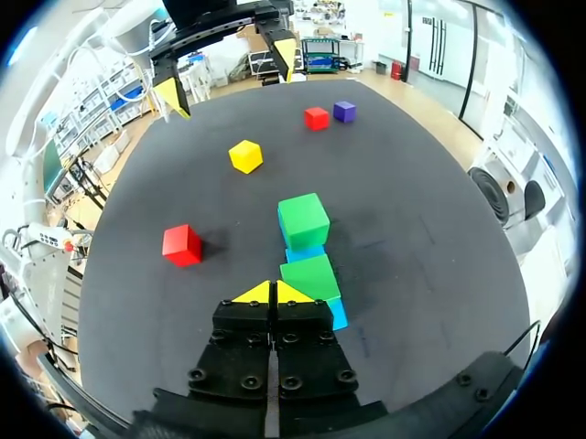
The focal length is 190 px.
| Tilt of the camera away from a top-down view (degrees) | 34 |
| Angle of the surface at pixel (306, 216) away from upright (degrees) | 88 |
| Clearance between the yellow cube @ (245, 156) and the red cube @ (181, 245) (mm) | 108 |
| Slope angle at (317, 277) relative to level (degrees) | 2 |
